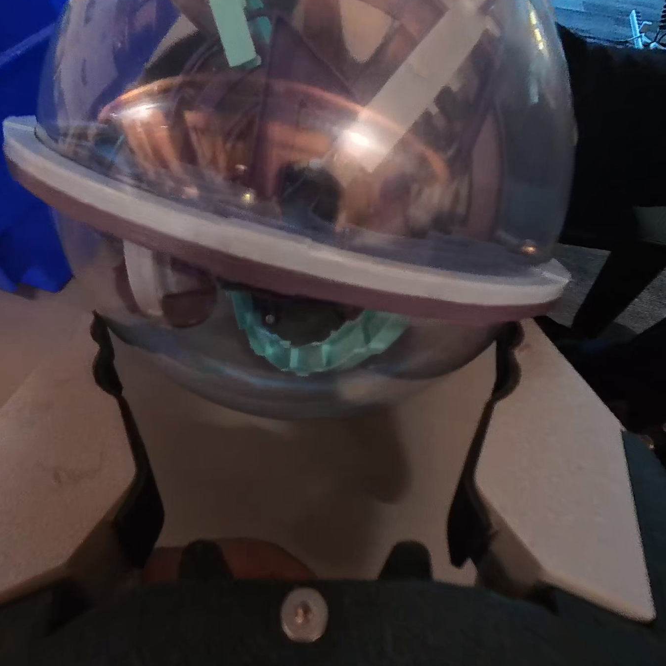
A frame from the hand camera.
the depth at pixel [474, 217] (cm)? Around 8.0 cm.
Between pixel [628, 386] and pixel [96, 247], how far is it (cm)? Around 35.6 cm.
What's the camera's distance to pixel [628, 386] (cm)? Around 31.0 cm.
Of pixel [522, 394] and the maze ball at [296, 126], which one is farther from the camera? Pixel [522, 394].
Would pixel [461, 128] be more than 12 cm from the camera in this shot? (yes/no) No.
Estimate how far from the lens pixel [96, 247] is. I need it in cm. Around 8.1 cm.
